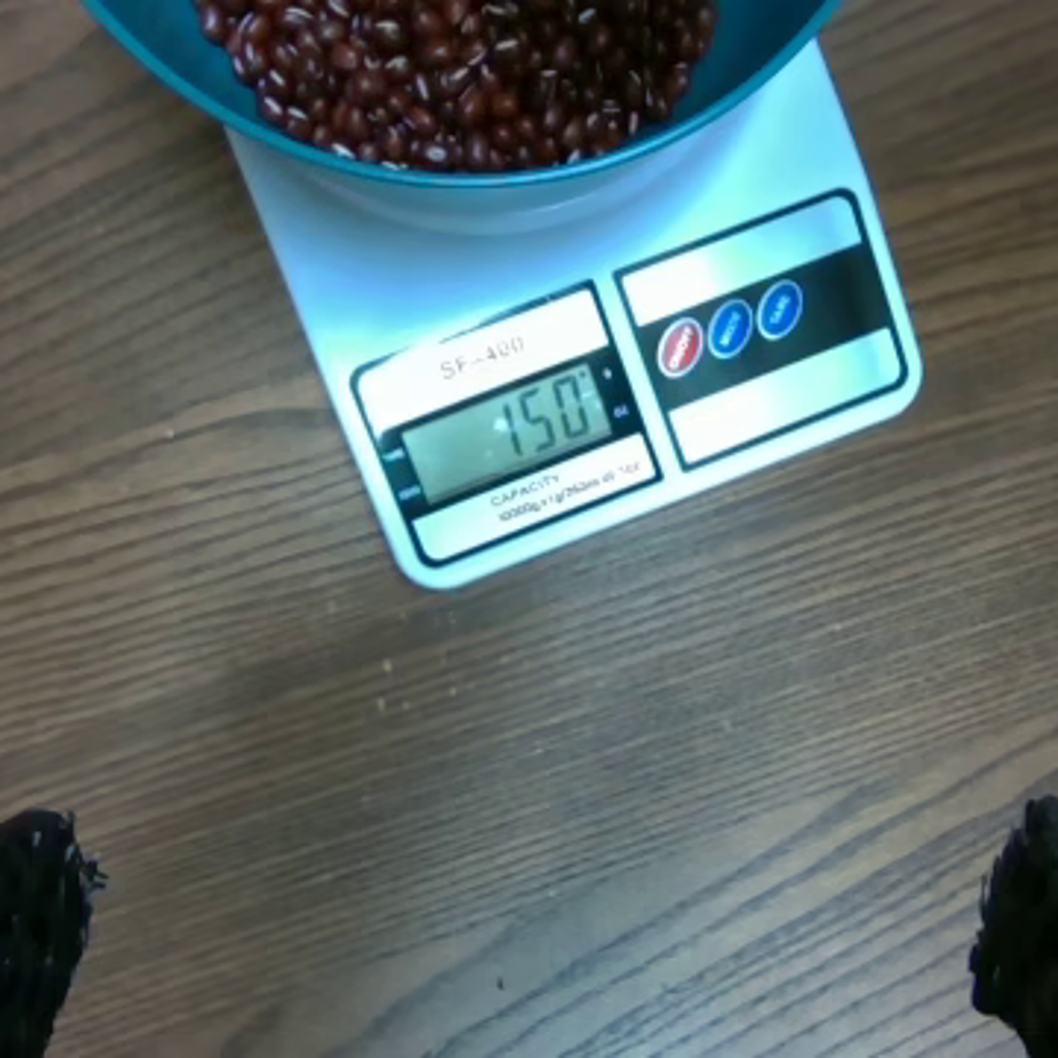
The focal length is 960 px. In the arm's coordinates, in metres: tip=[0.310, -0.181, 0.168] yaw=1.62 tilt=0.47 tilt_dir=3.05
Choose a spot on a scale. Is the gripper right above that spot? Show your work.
Scale: at (586, 365)
Where the gripper would land: (503, 658)
Error right in the picture ≈ 0.020 m
Error up in the picture ≈ 0.079 m
Picture right, in the arm's axes = (cos(yaw), sin(yaw)) = (cos(1.62), sin(1.62)) = (-0.049, 0.999)
Picture up, in the arm's axes = (-sin(yaw), cos(yaw)) = (-0.999, -0.049)
Move = error right × picture right + error up × picture up = 0.020 × (-0.049, 0.999) + 0.079 × (-0.999, -0.049) = (-0.080, 0.016) m
Goal = tip + move = (0.310, -0.181) + (-0.080, 0.016) = (0.230, -0.165) m
Length of the move = √((-0.080)² + 0.016²) = 0.082 m
Lined up (within 0.02 m)? 0.082 ≥ 0.02, so no
